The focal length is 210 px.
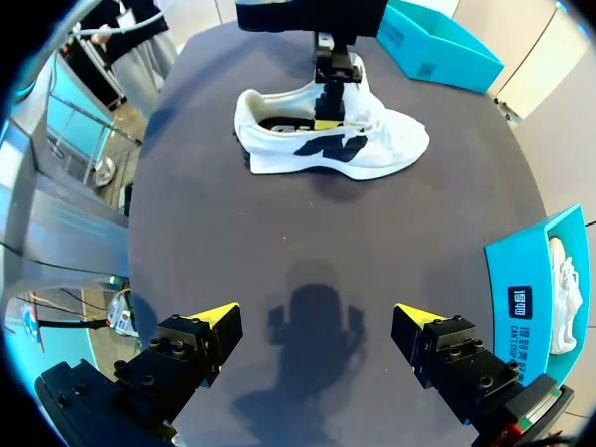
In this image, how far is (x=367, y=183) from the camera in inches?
11.96

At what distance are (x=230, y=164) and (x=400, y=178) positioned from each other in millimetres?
276

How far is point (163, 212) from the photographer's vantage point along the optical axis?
0.32 metres

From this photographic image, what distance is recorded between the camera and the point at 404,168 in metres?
0.31

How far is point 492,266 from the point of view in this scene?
0.805 feet

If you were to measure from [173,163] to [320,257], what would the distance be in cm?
32.0

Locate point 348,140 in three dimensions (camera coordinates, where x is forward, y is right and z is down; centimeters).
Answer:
(24.8, 6.2, -10.5)

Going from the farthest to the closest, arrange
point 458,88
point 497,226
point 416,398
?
point 458,88 → point 497,226 → point 416,398

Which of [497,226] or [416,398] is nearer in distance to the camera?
[416,398]

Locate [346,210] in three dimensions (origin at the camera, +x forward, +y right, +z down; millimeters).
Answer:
(296, 68, -18)

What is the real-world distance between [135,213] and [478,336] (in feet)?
2.20

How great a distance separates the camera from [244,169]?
12.81 inches

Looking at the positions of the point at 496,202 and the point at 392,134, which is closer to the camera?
the point at 392,134

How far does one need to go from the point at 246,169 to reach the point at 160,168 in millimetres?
194

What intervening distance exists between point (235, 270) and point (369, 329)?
20.4 cm

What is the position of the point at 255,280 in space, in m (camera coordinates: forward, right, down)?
(0.281, -0.059, 0.078)

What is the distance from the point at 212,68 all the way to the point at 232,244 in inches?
19.05

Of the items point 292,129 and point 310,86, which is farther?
point 292,129

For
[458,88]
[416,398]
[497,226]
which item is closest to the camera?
[416,398]

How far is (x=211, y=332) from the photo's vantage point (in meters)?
0.08

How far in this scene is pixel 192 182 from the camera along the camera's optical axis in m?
0.33

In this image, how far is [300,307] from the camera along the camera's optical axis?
267 mm

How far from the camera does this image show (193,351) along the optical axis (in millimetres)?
65
